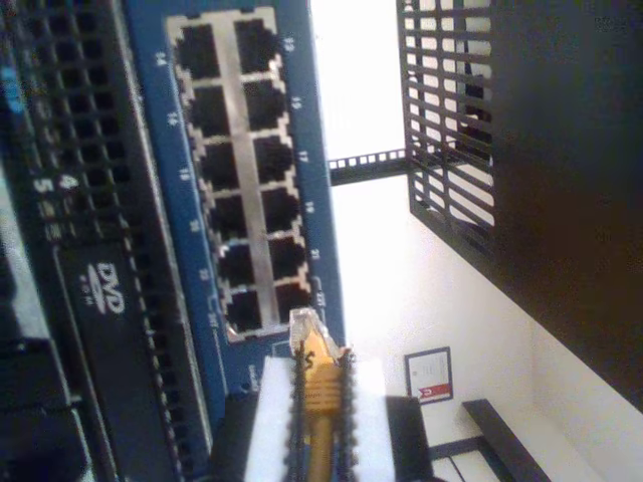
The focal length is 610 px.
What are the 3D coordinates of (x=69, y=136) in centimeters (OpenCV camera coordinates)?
(-5.8, -2.3, 13.7)

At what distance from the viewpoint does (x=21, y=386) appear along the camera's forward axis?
15.2 cm

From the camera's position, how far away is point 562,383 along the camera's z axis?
3437mm

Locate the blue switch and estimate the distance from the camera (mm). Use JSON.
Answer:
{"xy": [152, 121], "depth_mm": 149}

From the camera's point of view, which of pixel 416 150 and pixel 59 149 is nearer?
pixel 59 149

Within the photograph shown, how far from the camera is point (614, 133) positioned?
0.928 feet

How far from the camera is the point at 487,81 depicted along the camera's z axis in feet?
1.32

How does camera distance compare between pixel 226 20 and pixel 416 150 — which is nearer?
pixel 226 20

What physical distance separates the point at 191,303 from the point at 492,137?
295 millimetres

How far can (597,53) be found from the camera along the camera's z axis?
0.28 metres

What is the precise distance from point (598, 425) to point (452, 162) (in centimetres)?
310.4

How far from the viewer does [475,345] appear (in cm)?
343.6

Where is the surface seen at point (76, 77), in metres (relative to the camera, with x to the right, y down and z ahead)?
(-0.055, -0.035, 0.134)

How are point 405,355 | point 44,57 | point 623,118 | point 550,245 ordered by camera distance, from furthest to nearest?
1. point 405,355
2. point 550,245
3. point 623,118
4. point 44,57

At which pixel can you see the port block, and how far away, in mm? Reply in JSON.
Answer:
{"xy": [236, 171], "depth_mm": 159}

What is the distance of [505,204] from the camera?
0.41 m

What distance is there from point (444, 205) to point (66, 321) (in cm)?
40.9

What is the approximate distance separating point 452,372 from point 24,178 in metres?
3.51

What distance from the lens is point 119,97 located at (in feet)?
0.45

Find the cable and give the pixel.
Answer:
(319,403)
